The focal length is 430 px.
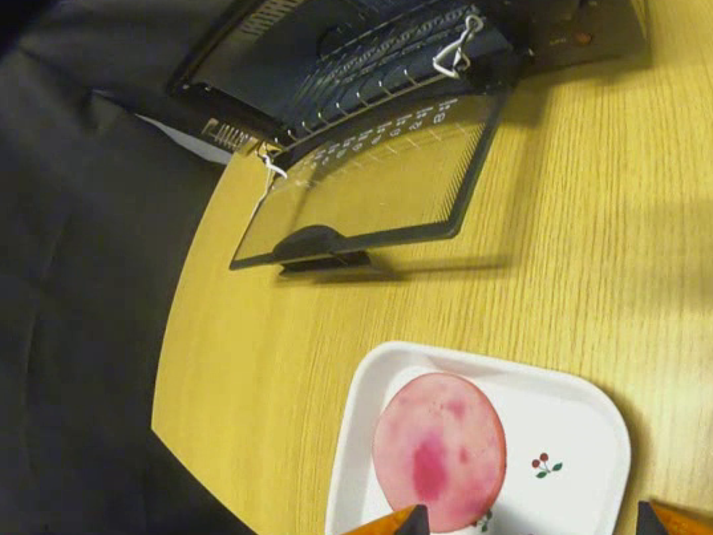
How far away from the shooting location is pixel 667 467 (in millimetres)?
103

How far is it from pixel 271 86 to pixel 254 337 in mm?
264

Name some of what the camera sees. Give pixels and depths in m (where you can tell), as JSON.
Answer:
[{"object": "black toaster oven", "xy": [424, 13]}, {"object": "white square plate", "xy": [567, 436], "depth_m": 0.137}]

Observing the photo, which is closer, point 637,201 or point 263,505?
point 637,201

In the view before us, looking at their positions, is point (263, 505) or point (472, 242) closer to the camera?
point (472, 242)

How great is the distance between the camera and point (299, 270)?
317mm

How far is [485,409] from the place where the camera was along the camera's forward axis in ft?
0.55

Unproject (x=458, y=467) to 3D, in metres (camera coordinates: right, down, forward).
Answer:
(0.040, 0.101, 0.167)

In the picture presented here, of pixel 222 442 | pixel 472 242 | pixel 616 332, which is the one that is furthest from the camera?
pixel 222 442

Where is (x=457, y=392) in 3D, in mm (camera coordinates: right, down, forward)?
(44, 64, 181)

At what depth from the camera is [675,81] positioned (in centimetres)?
15.7

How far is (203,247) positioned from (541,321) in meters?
0.56

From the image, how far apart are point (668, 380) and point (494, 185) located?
0.473 ft

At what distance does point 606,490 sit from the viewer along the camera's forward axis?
116mm

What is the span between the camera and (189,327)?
1.830 feet

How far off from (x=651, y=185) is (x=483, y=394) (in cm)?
13.0

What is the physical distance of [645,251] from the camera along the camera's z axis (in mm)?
140

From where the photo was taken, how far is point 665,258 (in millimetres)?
132
